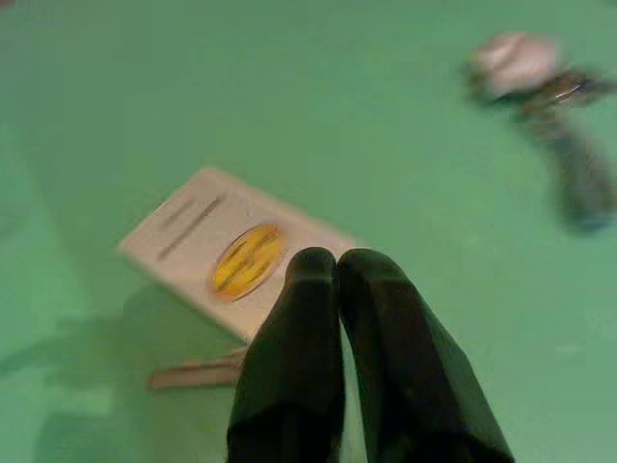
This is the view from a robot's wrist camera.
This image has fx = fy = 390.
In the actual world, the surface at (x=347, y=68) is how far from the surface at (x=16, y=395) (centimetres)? 23.4 centimetres
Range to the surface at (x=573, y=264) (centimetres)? 17.2 centimetres
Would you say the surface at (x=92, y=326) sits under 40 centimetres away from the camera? yes
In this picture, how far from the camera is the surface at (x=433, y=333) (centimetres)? 6.7 centimetres
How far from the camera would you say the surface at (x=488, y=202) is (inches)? 7.5 inches
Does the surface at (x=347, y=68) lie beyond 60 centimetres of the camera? no
